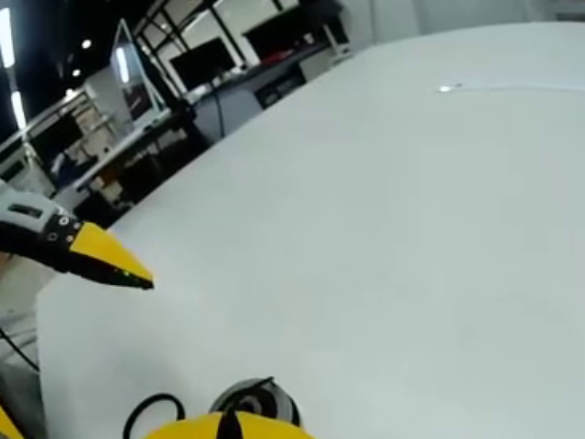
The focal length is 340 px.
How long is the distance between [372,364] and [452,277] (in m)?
0.07

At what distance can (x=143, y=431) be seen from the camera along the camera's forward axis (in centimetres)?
15.4

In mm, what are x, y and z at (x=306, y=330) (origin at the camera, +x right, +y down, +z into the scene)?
(9, 61, 182)

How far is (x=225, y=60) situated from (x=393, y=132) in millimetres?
2438

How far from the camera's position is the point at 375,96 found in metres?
0.51

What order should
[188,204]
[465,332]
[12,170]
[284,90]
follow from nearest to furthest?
[465,332] < [188,204] < [284,90] < [12,170]

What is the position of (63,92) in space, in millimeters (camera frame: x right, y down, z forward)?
(-2931, -1791, 3527)

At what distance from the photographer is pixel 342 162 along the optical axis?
34.9 cm

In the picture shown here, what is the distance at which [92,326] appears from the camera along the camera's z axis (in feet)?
0.92

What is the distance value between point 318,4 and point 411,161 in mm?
2223

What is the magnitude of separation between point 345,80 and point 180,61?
1938mm

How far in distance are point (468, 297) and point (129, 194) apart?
3.59 m

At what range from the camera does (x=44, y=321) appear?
34.2cm

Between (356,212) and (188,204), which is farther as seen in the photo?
(188,204)

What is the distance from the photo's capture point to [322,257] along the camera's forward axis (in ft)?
0.76

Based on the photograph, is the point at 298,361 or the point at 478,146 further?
the point at 478,146

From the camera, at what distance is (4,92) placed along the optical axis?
2604 millimetres

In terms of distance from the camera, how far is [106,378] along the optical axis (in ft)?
0.67

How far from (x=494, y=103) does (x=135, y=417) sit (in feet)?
1.45

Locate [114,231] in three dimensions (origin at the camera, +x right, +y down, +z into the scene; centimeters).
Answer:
(-29.4, 1.7, 51.0)

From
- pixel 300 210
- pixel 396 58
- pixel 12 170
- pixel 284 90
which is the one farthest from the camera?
pixel 12 170

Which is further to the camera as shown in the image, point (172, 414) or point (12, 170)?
point (12, 170)

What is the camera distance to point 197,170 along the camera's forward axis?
583 mm
